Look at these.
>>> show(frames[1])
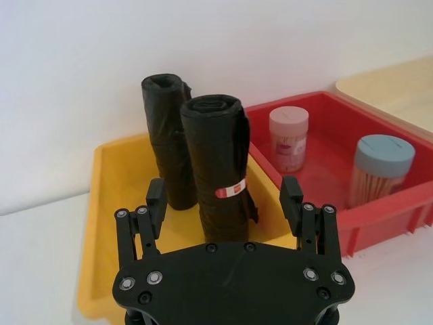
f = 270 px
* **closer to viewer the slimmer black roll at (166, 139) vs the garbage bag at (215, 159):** The garbage bag.
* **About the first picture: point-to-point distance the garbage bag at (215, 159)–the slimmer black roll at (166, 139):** 8.9 cm.
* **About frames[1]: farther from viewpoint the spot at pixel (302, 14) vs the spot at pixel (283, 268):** The spot at pixel (302, 14).
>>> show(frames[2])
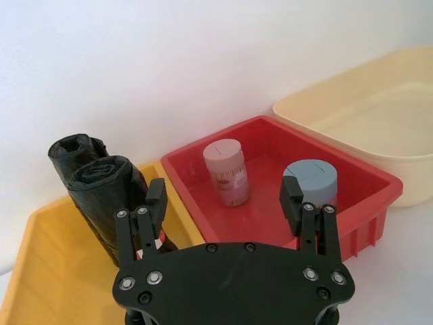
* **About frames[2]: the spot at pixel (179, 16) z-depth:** 34.5 cm.
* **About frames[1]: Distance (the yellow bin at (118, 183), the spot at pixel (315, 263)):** 31.9 cm.
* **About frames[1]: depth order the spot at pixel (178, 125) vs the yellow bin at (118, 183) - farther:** The yellow bin at (118, 183).
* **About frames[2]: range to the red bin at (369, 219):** 23.4 cm.
